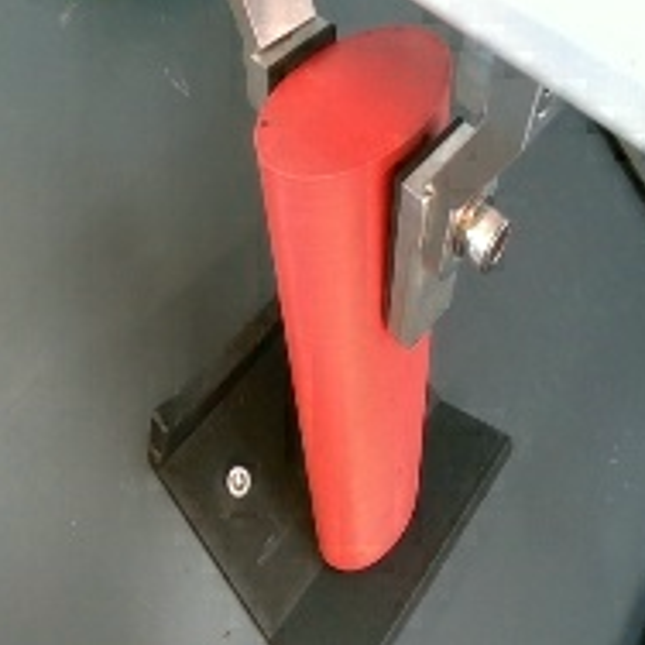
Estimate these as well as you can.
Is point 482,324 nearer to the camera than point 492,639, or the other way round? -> Point 492,639.
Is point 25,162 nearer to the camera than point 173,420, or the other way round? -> Point 173,420.
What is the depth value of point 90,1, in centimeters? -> 26.7 centimetres.
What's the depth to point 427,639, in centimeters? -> 24.5 centimetres.
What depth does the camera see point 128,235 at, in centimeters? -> 24.5 centimetres.
